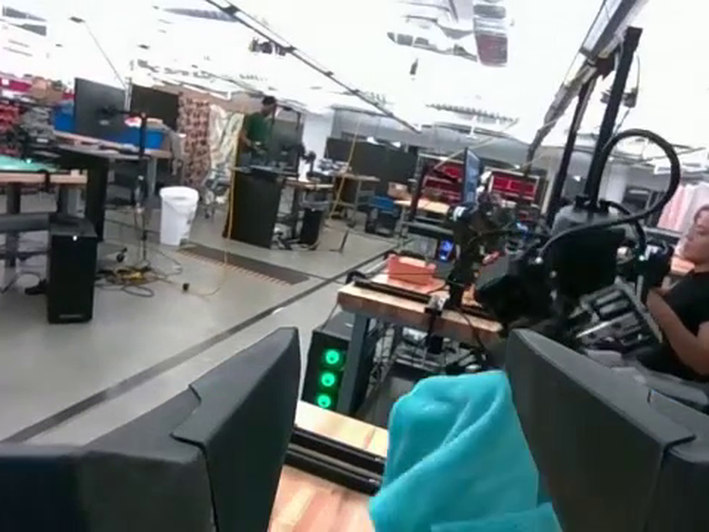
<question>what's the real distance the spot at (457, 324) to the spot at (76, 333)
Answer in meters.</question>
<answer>Somewhere around 2.467 meters.</answer>
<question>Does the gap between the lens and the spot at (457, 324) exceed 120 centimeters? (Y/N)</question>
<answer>Y</answer>
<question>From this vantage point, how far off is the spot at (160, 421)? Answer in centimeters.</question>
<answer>Looks like 6.4 centimeters.</answer>
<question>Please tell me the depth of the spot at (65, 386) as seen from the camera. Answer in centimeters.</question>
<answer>About 240.2 centimeters from the camera.</answer>
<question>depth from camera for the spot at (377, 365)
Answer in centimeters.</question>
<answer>Estimated at 240.3 centimeters.</answer>
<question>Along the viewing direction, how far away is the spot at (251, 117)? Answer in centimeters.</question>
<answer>It's 579.0 centimeters away.</answer>
